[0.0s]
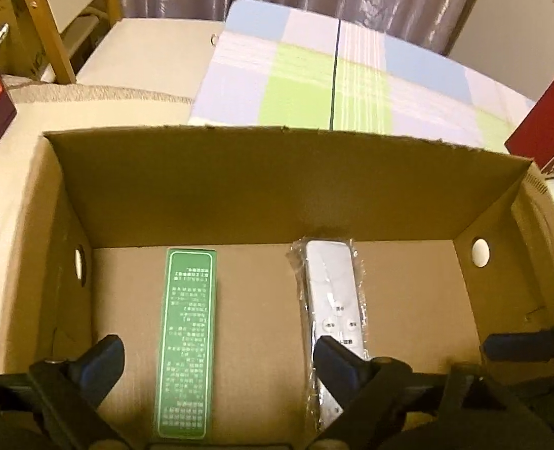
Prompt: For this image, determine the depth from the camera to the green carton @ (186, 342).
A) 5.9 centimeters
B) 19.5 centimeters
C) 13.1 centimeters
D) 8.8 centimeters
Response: B

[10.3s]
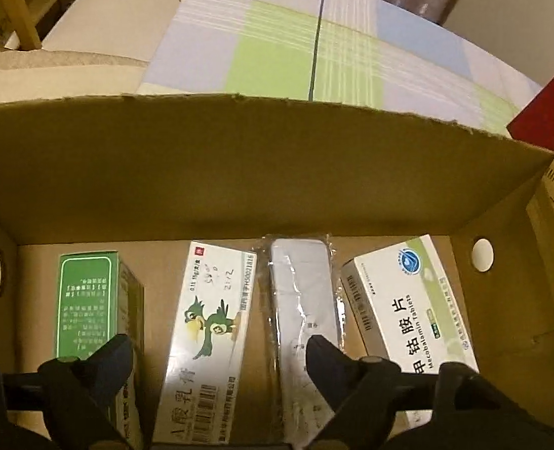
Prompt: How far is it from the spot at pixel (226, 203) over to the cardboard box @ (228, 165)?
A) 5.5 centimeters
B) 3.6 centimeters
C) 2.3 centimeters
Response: B

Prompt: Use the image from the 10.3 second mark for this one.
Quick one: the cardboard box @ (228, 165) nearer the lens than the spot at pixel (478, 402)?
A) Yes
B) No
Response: B

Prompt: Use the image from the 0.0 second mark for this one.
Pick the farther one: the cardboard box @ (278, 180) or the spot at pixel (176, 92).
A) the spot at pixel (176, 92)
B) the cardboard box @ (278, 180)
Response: A

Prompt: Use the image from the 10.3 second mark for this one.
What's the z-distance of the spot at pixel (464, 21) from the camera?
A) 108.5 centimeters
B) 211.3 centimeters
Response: A

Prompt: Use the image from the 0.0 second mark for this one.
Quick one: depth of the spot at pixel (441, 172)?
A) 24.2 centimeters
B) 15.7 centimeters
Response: A

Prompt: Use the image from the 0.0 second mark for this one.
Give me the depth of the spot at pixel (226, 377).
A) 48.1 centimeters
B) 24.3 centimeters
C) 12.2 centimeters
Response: B

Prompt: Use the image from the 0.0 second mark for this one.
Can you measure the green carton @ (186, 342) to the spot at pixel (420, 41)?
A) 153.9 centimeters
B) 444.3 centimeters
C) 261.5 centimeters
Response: A

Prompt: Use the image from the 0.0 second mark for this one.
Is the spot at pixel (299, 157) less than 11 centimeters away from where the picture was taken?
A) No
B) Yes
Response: A

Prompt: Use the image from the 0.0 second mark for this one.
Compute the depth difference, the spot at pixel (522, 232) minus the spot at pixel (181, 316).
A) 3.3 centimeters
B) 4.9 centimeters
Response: B

